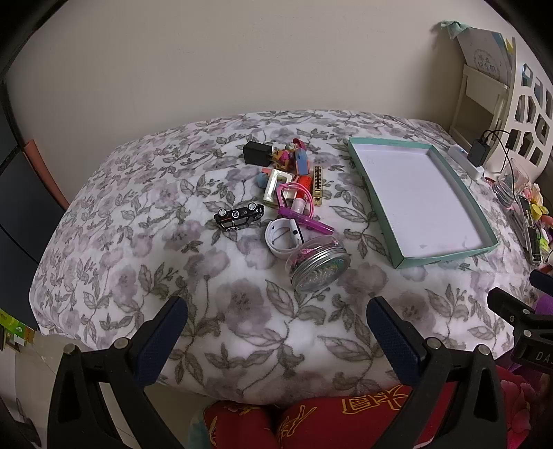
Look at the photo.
The distance between the lens and the empty teal-rimmed tray at <446, 256> is 9in.
The silver-lidded jar at <320, 268> sits 8in from the camera.
The black toy car at <239, 216> has a depth from the camera of 12in.
The camera is separated from the gold bar at <317, 185> by 13in.
Checking the purple pen at <306, 221> against the black cube at <256, 153>, the one with less depth is the purple pen.
The z-distance from the camera to the spot at <230, 88> is 21in.
